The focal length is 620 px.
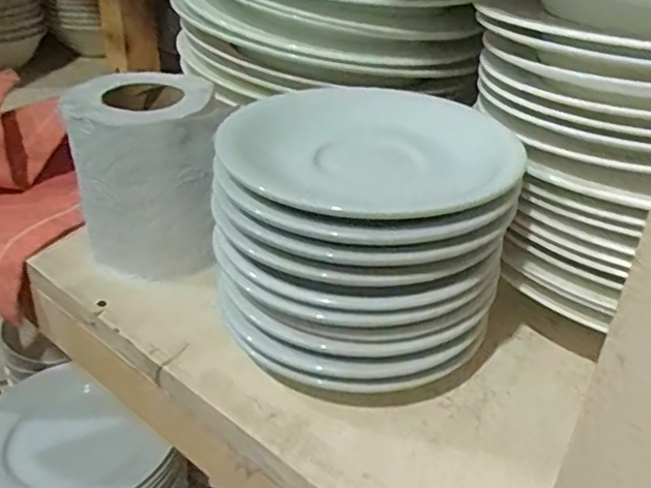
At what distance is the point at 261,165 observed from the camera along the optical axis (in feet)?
0.89

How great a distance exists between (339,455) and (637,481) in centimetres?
14.0

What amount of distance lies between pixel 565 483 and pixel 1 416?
2.130ft

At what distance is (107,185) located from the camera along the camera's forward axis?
0.34 metres

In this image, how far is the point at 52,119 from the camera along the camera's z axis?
18.19 inches

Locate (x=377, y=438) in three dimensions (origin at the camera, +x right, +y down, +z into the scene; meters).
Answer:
(0.023, 0.088, 0.278)

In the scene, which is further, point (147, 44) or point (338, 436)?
point (147, 44)

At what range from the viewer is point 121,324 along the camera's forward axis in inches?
13.18

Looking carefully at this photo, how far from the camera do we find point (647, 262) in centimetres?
13.0

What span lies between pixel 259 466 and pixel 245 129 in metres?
0.15

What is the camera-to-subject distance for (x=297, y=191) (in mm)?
256

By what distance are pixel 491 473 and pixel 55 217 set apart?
0.32 meters

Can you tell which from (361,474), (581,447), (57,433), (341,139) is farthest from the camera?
(57,433)

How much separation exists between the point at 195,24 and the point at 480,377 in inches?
11.65

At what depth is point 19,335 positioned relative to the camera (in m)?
0.77

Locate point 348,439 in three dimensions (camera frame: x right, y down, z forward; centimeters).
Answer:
(1.0, 8.7, 27.6)

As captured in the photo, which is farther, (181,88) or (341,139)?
(181,88)

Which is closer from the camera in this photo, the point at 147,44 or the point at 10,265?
the point at 10,265

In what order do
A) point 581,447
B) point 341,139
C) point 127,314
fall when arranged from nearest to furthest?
point 581,447 < point 341,139 < point 127,314

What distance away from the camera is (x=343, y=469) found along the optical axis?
26.3cm

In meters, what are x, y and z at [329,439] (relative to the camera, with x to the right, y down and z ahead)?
(0.002, 0.087, 0.275)

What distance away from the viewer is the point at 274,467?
27.6 cm

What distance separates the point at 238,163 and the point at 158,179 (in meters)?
0.09
